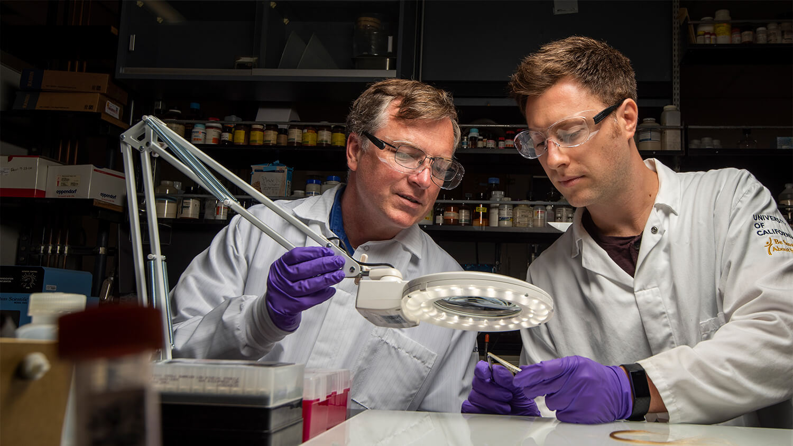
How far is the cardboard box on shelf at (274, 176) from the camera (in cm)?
308.4
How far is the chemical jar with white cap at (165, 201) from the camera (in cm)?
307.2
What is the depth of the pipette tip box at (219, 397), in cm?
63.5
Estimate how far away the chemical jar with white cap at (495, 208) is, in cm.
299.0
